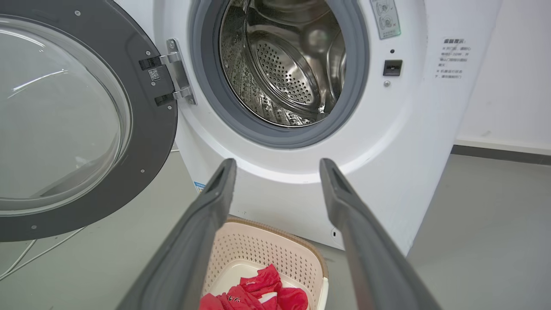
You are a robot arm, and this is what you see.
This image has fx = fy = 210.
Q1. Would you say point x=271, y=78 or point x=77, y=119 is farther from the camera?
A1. point x=271, y=78

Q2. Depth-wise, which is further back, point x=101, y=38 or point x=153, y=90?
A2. My answer is point x=153, y=90.

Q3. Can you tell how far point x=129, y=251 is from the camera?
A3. It's 68.2 cm away.

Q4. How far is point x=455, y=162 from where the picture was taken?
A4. Maybe 82.3 cm.

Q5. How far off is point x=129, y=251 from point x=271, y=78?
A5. That's roughly 76.7 cm.

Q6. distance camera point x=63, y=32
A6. Roughly 31.5 cm from the viewpoint.

